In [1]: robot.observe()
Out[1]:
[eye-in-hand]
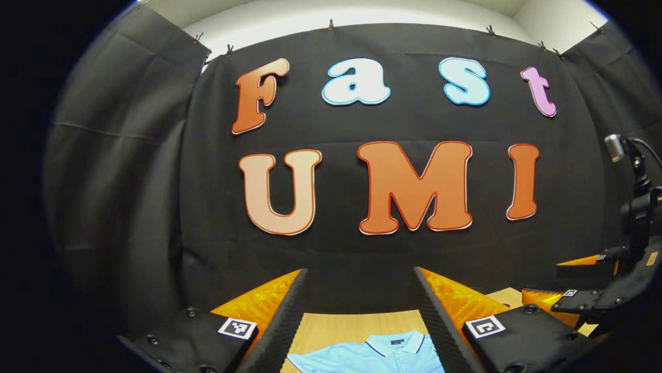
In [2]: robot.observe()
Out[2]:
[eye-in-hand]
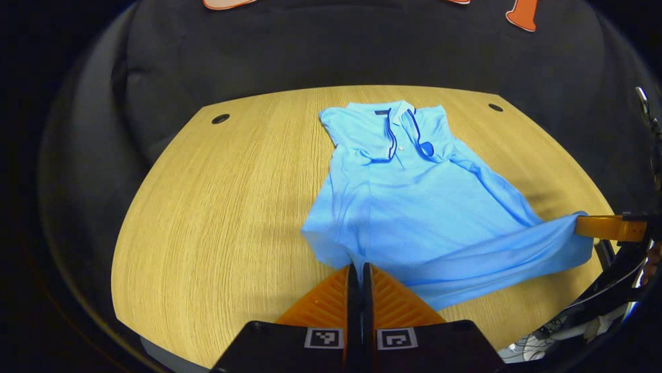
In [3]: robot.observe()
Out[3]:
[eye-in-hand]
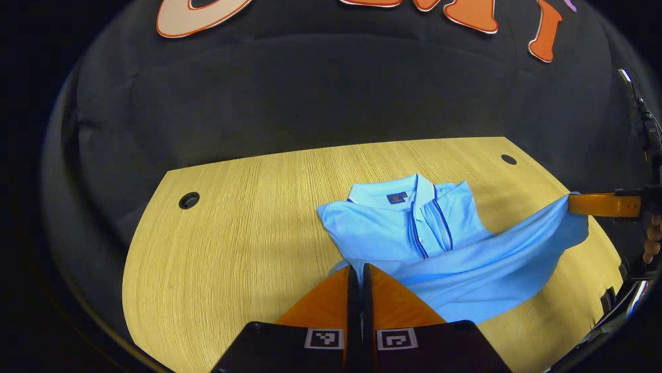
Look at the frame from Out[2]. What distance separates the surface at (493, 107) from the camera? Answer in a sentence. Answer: The surface at (493, 107) has a depth from the camera of 49.3 cm.
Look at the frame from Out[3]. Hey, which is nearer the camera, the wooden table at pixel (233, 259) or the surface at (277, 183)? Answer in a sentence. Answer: Of the wooden table at pixel (233, 259) and the surface at (277, 183), the one in front from the camera's view is the wooden table at pixel (233, 259).
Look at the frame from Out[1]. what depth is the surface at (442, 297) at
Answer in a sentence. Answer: The camera is separated from the surface at (442, 297) by 9.6 cm.
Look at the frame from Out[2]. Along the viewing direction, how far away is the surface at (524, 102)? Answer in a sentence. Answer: The surface at (524, 102) sits 53.5 cm from the camera.
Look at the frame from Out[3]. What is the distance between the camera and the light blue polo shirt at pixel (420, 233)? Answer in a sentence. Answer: The light blue polo shirt at pixel (420, 233) lies at roughly 30.6 cm from the camera.
